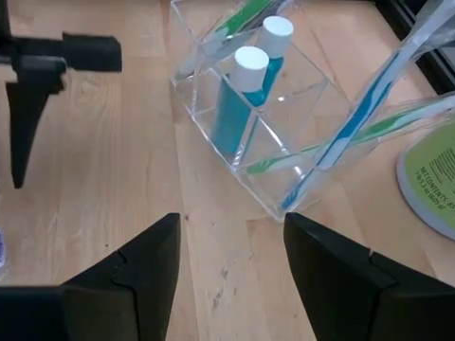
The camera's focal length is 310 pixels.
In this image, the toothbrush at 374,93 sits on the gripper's right.
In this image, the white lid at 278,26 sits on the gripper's right.
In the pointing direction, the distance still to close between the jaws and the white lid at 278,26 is 13.7 centimeters.
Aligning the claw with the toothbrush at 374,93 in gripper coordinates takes 7.9 centimeters right and 3.9 centimeters up.
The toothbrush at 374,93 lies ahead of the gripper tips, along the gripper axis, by 6.7 centimeters.
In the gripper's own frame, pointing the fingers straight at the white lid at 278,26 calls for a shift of 4.2 centimeters right and 7.6 centimeters up.
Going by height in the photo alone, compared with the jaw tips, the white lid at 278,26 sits higher.
